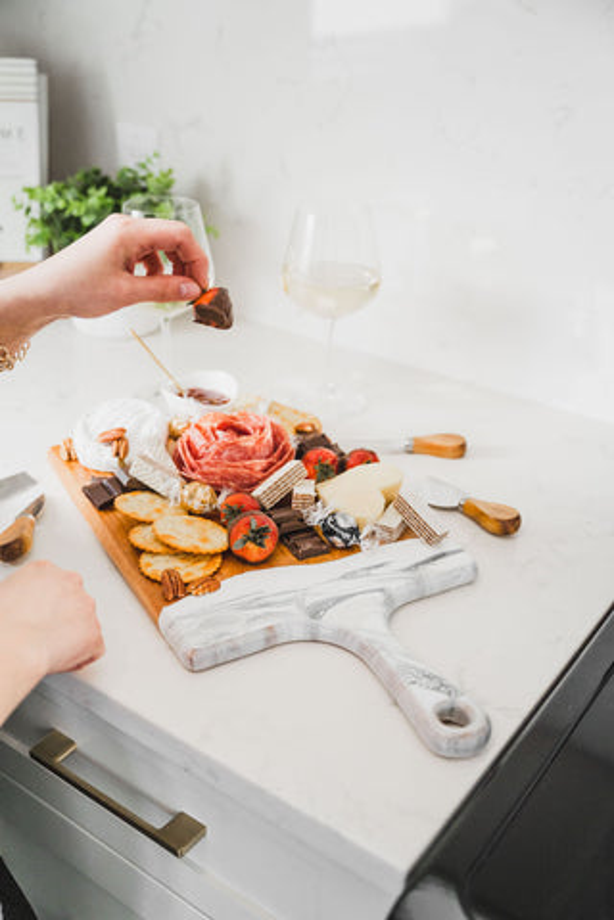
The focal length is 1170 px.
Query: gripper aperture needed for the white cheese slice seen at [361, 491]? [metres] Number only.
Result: 0.047
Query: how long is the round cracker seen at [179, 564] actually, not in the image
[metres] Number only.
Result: 0.061
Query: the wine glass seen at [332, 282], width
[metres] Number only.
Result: 0.092
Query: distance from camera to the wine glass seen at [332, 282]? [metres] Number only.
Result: 1.118
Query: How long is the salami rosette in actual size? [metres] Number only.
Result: 0.099
